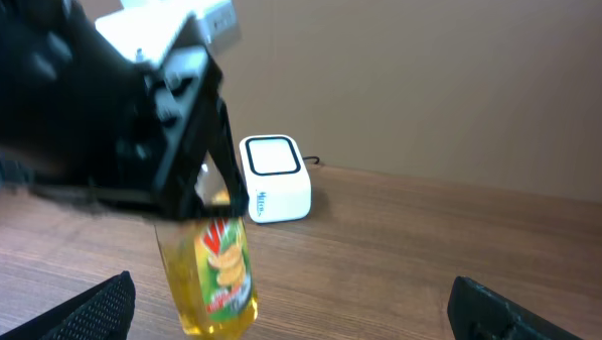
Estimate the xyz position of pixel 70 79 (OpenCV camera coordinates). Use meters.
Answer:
(-0.071, -0.028, 0.097)

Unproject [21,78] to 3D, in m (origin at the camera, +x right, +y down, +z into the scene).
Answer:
(-0.077, -0.025, 0.087)

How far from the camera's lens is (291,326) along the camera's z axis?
0.305 meters

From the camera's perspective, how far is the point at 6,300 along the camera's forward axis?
0.310m

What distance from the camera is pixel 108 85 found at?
11.0cm

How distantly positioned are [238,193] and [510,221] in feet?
1.549

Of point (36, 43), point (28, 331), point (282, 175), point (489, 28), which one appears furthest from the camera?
point (489, 28)

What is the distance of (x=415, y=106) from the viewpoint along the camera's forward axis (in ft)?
1.852

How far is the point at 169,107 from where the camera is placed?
12.5cm

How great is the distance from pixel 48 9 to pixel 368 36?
0.508 metres

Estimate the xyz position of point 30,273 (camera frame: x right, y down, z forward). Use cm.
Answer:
(-29.4, 11.3, 34.2)

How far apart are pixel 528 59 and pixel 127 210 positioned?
1.925 feet

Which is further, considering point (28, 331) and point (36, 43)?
point (36, 43)

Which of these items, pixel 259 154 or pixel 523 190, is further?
pixel 523 190

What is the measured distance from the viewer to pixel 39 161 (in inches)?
4.05

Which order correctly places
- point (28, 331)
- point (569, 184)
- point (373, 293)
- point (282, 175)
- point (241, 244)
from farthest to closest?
point (569, 184) > point (282, 175) > point (373, 293) > point (241, 244) > point (28, 331)

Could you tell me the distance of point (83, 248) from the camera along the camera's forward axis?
1.262 feet

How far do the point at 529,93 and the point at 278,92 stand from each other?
411mm

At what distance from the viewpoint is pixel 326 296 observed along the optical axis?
0.342m

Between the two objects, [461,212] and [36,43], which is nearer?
[36,43]

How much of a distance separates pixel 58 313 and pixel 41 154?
59 millimetres

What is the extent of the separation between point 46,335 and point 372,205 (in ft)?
1.600

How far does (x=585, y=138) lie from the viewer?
53.0 cm
